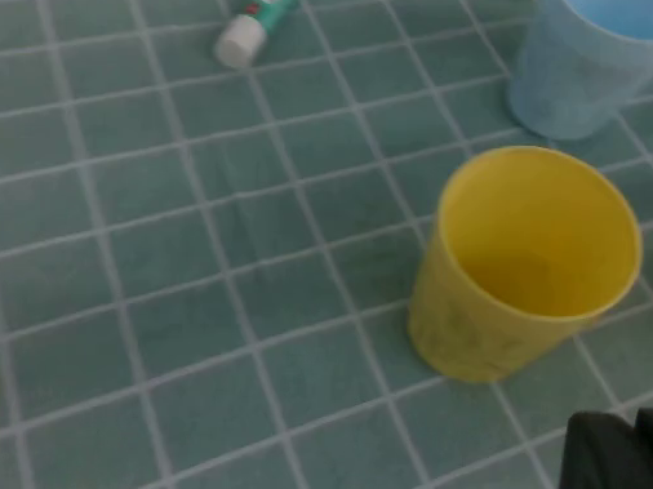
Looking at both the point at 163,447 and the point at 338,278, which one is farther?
the point at 338,278

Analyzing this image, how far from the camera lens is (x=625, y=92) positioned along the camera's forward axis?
0.414 metres

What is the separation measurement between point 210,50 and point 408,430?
255 mm

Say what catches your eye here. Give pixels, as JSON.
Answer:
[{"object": "yellow cup", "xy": [523, 263]}]

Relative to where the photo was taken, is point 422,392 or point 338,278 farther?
point 338,278

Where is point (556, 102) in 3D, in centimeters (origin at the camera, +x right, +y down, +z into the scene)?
(12.8, -7.9, 44.1)

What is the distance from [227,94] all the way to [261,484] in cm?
22.6

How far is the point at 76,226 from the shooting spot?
0.379m

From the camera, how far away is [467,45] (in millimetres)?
507

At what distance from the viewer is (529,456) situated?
34.2 cm

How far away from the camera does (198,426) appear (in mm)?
327

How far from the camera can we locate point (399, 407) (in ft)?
1.138

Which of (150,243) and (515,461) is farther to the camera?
(150,243)

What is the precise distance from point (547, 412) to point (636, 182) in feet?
0.549

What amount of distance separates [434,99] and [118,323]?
0.764 feet

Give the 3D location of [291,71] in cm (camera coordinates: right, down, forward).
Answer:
(-2.1, -10.2, 46.8)

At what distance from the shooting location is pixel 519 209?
334 mm

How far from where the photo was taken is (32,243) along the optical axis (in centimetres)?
37.0
